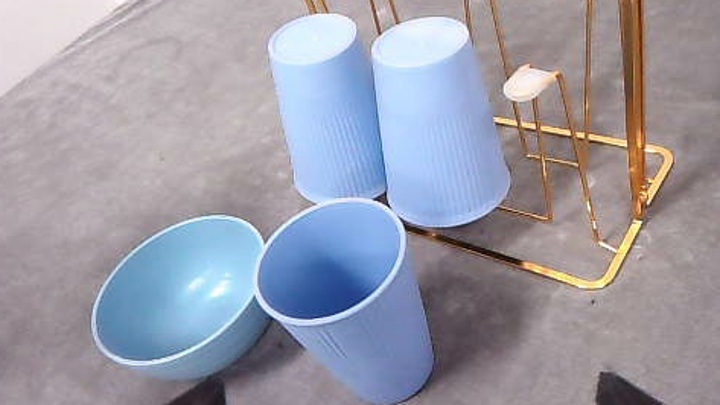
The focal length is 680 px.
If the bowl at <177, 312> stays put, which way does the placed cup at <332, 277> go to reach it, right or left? left
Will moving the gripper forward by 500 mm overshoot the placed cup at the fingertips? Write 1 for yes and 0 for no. 1
